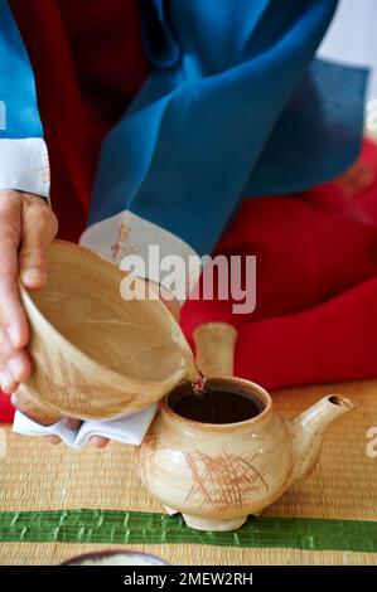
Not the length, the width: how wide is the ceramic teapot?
~0.141 m
